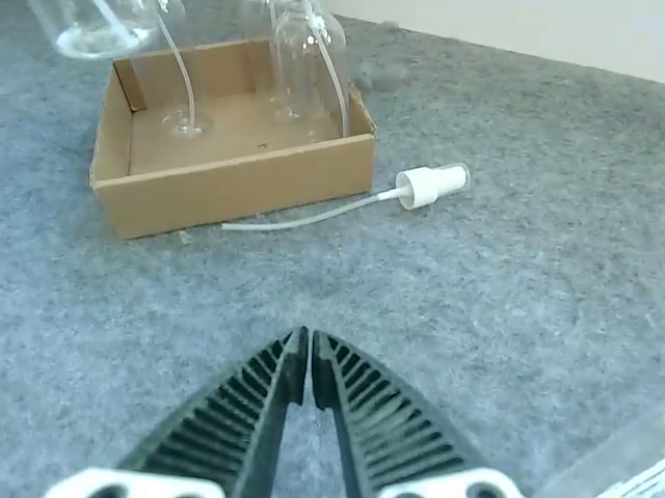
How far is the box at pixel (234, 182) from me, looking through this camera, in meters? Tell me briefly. The box at pixel (234, 182) is at a depth of 0.258 m.
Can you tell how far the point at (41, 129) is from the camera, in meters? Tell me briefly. In camera coordinates, the point at (41, 129) has a depth of 0.355 m.
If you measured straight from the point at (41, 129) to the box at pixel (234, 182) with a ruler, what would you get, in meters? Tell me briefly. Straight-line distance, the point at (41, 129) to the box at pixel (234, 182): 0.202 m.
